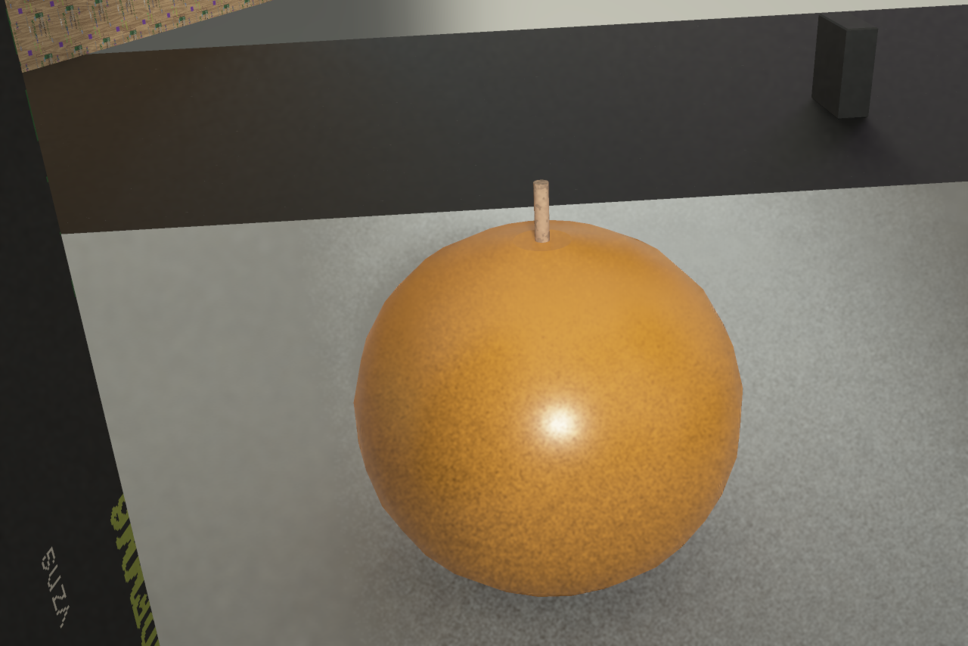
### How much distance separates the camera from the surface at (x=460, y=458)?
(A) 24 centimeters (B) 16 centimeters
B

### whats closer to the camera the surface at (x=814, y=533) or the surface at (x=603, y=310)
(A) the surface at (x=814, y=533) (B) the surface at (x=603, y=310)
B

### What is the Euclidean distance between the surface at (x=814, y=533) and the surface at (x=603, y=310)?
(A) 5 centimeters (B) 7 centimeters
B

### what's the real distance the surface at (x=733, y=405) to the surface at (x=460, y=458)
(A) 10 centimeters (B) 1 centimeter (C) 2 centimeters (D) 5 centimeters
D

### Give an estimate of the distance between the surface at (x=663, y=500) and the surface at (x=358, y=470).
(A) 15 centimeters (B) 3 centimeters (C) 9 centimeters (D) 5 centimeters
C

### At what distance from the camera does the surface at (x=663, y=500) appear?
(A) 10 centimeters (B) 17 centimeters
B

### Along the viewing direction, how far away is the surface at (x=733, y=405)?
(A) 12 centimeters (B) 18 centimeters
B

